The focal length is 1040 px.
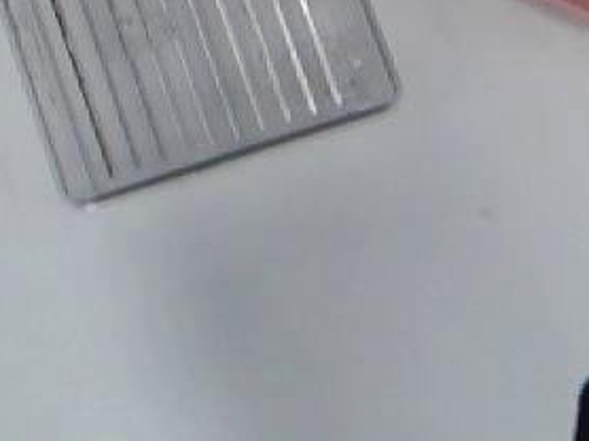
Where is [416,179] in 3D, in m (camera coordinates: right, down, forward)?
(0.051, -0.017, 0.435)

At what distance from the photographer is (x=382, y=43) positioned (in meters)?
0.438

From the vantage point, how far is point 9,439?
0.415 metres

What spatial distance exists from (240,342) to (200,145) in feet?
0.270

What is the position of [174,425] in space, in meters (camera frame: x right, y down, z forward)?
(-0.048, 0.082, 0.420)

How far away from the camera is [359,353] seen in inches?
16.81

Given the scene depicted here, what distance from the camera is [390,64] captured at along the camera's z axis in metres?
0.438

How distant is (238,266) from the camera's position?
16.82 inches

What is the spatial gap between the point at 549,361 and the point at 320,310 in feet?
0.312

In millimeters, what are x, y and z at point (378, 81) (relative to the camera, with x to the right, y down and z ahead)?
(35, -58, 438)

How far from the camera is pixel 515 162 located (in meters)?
0.438

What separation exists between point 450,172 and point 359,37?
2.70 inches

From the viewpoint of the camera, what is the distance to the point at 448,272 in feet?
1.419

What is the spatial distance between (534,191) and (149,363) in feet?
0.569

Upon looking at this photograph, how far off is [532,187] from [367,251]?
74 millimetres

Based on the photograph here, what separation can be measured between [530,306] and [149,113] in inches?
6.91

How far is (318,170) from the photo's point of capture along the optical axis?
0.433 m

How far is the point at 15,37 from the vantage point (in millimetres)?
429
